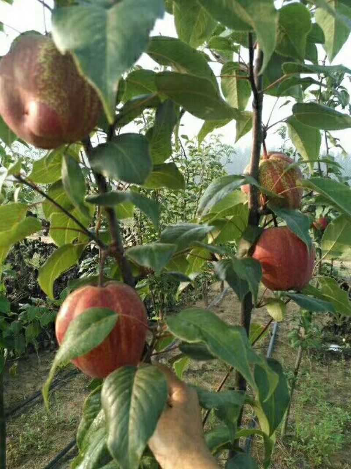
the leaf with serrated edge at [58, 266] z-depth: 828 millimetres
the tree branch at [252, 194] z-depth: 861 millimetres
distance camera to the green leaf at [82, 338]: 651 millimetres
